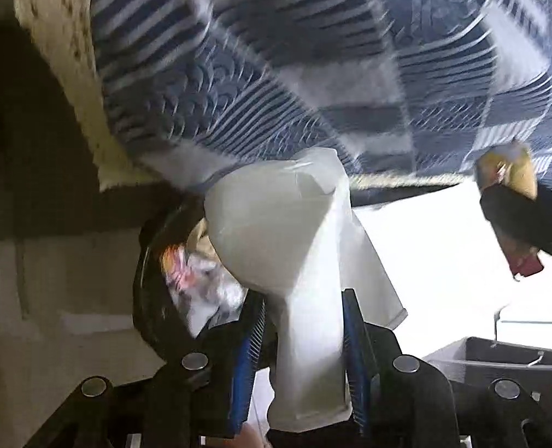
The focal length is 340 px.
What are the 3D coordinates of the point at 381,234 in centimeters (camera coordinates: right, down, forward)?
(35.9, 3.8, 111.9)

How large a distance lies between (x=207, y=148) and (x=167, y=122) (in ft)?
0.19

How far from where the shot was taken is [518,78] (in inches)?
7.28

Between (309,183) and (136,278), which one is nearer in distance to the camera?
(309,183)

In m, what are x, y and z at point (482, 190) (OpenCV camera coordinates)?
(0.089, -0.014, 0.126)

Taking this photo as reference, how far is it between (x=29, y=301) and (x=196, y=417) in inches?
36.85

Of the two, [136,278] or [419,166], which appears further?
[419,166]

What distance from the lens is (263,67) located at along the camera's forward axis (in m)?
0.18

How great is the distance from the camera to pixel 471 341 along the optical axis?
47.25 inches

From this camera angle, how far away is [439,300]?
3.901ft

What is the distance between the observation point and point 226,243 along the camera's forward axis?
97 mm

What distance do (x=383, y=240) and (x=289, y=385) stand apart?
1097 mm

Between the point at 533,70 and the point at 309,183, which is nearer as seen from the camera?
the point at 309,183

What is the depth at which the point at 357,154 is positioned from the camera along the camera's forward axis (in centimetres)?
38.6

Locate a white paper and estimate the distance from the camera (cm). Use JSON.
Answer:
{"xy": [297, 234], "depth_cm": 9.3}

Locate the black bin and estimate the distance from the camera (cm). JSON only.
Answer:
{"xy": [149, 288], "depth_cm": 38.2}

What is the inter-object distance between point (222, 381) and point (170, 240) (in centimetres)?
37.1

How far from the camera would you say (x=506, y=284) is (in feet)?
4.44

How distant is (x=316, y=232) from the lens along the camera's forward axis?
0.09 meters
